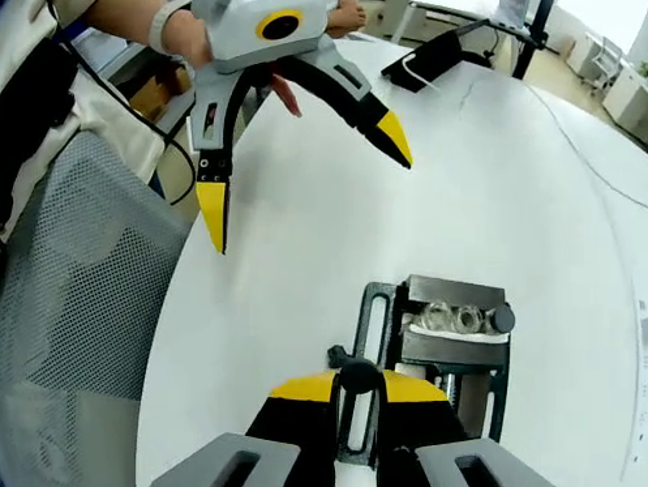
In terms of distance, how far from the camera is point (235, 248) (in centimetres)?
25.4

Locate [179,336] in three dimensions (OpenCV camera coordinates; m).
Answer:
(-0.133, 0.083, 0.218)

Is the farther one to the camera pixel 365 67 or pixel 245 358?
pixel 365 67

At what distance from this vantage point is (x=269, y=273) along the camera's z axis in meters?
0.241

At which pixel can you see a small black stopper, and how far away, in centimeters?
(359, 375), 11.5 centimeters

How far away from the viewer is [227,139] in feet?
0.560

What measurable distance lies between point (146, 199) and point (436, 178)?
30.5 cm

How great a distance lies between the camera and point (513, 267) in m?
0.230

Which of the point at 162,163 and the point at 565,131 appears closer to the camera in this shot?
the point at 565,131

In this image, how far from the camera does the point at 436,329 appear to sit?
0.165 m

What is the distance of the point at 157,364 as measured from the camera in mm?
205

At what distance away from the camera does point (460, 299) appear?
0.177 metres

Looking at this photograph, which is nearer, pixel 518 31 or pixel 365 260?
pixel 365 260

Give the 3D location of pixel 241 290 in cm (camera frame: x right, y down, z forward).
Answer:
(-7.3, 4.1, 23.5)

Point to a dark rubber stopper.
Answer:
[502,321]

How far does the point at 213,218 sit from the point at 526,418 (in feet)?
1.005

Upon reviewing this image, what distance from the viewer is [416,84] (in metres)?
0.366

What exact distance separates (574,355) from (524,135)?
0.328 m

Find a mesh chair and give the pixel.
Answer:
[93, 277]

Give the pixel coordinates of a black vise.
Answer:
[378, 303]

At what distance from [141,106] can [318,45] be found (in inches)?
61.29
